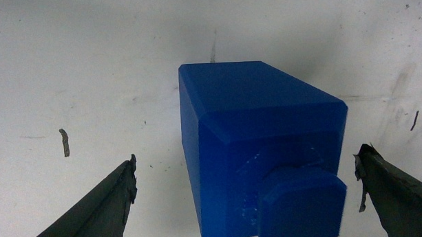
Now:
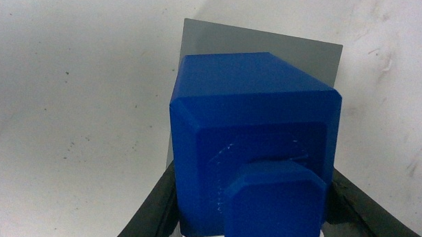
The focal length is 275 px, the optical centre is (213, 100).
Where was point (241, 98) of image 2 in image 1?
moved
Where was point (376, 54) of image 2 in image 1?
out of view
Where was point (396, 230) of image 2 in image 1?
on the gripper
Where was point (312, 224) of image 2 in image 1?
on the gripper
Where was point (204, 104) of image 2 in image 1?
moved
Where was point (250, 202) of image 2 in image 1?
on the gripper
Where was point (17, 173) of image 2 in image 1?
out of view
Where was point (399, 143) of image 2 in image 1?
out of view
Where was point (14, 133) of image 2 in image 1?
out of view
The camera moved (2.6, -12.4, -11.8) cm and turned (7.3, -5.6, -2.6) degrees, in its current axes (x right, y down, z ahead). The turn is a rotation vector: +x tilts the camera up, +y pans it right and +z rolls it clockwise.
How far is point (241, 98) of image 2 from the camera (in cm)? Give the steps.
In image 1: it moved, so can't triangulate
Estimated depth ≈ 7.1 cm
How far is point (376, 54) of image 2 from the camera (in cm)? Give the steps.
In image 1: out of view, so can't triangulate
Estimated depth ≈ 24.5 cm
